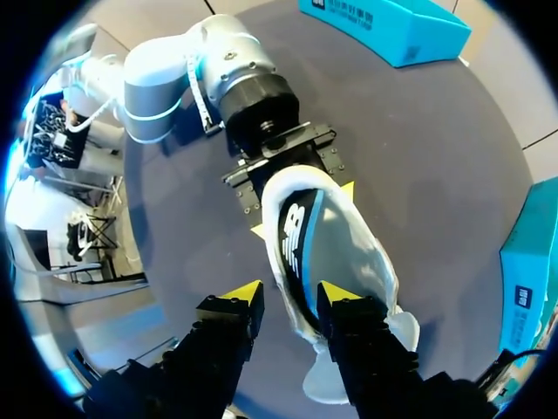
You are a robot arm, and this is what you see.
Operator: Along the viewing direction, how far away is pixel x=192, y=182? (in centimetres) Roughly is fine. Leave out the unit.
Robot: 27
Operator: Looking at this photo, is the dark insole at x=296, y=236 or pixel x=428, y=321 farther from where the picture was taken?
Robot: pixel x=428, y=321
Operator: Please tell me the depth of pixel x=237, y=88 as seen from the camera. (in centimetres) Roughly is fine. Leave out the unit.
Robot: 11
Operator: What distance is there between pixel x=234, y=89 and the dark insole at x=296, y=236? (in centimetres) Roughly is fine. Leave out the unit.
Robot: 12
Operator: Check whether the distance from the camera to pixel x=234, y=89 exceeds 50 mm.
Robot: yes
